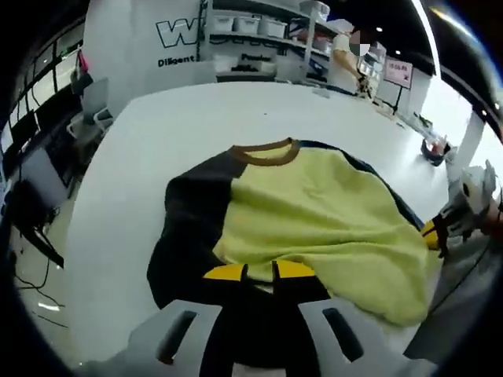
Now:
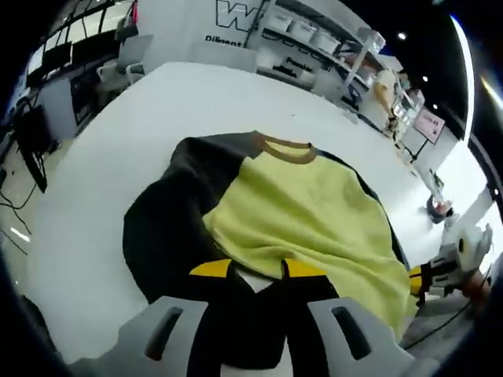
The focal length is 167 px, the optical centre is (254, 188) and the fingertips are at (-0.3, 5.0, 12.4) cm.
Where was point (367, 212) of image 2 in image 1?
[364, 188]
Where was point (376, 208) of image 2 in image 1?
[373, 180]
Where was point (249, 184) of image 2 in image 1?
[244, 204]
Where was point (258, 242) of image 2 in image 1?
[268, 256]
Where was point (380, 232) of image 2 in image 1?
[382, 203]
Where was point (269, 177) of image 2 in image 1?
[261, 189]
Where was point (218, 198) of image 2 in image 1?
[220, 228]
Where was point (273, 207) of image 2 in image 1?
[273, 218]
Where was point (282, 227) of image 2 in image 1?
[286, 234]
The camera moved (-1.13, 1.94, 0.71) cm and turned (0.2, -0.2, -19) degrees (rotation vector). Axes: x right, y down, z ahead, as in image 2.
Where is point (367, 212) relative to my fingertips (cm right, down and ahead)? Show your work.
In image 1: (364, 188)
Lens distortion: noticeable, but triangulation still works here
Without the rotation = (364, 188) rotated by (-0.2, 0.2, 19) degrees = (359, 225)
Shift in y = 225 − 212 = 13 px
Pixels from centre = 225 − 188 = 37 px
Depth = (focal length × move down − pixels from centre × move ahead) / shift = (167 × 1.94 − 37 × 0.71) / 13 = (323.98 − 26.27) / 13 = 297.71 / 13 = 22.9 cm
Right of the camera ≈ 18.6 cm
Down from the camera ≈ 4.0 cm
From the fingertips = (right, down, depth) − fingertips = (18.6, 4.0, 22.9) − (-0.3, 5.0, 12.4) = (18.9, -1.0, 10.5) cm
Would the fingertips close on that exact spot? no
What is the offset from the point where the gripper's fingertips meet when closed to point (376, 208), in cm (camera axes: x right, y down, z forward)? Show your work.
In image 1: (373, 180)
Lens distortion: too large to triangulate
Depth ≈ 22.1 cm
Right of the camera ≈ 20.2 cm
Down from the camera ≈ 3.4 cm
From the fingertips = (right, down, depth) − fingertips = (20.2, 3.4, 22.1) − (-0.3, 5.0, 12.4) = (20.5, -1.6, 9.7) cm
Would the fingertips close on that exact spot? no
